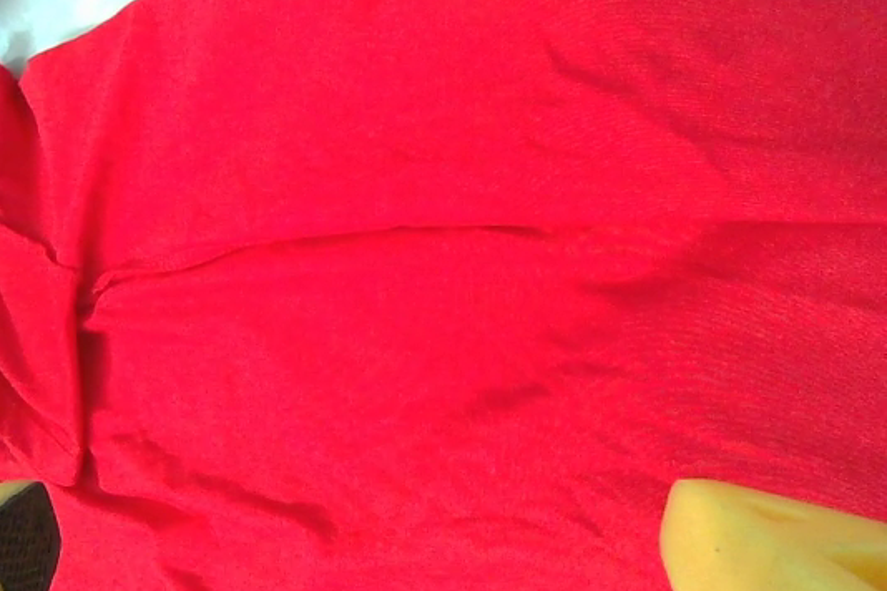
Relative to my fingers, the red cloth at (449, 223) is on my right.
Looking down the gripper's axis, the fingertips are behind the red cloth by 132 mm.
